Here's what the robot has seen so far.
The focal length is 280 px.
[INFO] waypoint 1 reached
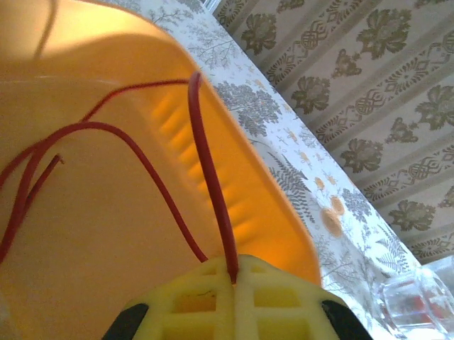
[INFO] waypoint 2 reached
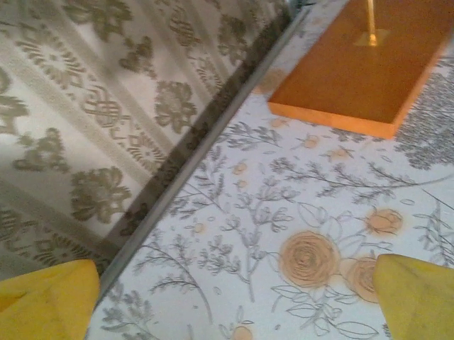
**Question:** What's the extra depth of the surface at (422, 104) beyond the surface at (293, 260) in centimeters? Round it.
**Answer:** 3

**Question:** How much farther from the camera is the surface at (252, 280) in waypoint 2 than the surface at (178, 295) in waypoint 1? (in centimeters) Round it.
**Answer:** 12

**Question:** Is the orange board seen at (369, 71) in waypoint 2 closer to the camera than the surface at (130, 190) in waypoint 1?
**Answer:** Nope

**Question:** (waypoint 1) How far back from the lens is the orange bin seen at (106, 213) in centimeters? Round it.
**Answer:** 18

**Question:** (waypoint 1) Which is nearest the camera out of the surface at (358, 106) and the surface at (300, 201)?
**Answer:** surface at (300, 201)

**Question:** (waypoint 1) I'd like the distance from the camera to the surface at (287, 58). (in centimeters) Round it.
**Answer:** 48

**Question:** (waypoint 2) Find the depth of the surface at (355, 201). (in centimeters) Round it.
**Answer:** 20

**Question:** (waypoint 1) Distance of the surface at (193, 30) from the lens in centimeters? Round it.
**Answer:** 38

